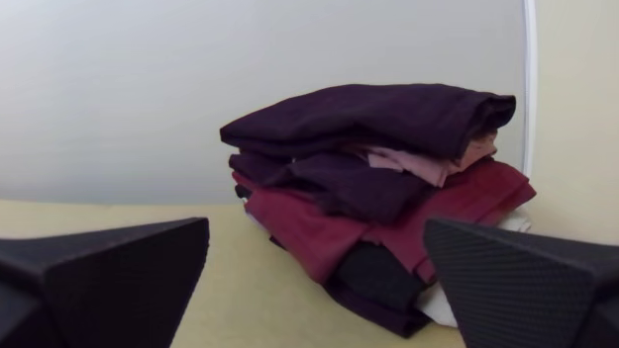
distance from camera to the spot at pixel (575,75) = 48.4 cm.
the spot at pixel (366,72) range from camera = 59.9 cm.
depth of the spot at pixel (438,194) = 26.5 cm.
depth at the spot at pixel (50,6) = 49.7 cm.
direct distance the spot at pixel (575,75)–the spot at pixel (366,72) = 42.2 cm.
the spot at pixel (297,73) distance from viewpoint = 58.8 cm.
